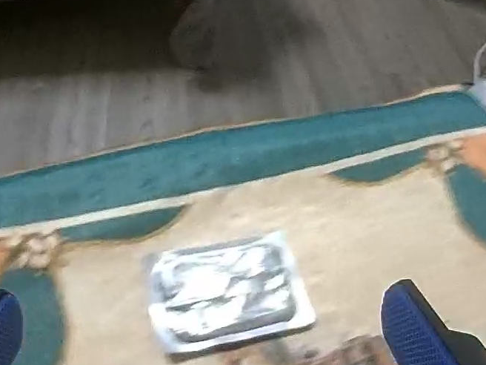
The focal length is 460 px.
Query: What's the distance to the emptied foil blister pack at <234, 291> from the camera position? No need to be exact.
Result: ~28 cm.
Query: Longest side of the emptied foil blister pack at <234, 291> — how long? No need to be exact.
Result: ~10 cm.
